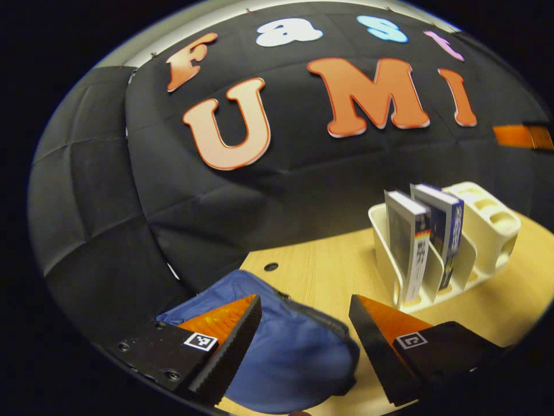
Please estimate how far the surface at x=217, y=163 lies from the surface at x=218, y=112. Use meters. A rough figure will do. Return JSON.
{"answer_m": 0.22}
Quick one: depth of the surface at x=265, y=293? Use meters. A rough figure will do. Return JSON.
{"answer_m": 0.39}
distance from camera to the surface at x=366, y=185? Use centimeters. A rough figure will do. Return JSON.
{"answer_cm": 59}
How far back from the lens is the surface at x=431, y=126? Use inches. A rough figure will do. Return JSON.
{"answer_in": 16}
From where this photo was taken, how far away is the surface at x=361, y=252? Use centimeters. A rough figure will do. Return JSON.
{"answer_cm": 56}
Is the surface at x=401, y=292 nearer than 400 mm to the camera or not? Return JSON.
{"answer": true}
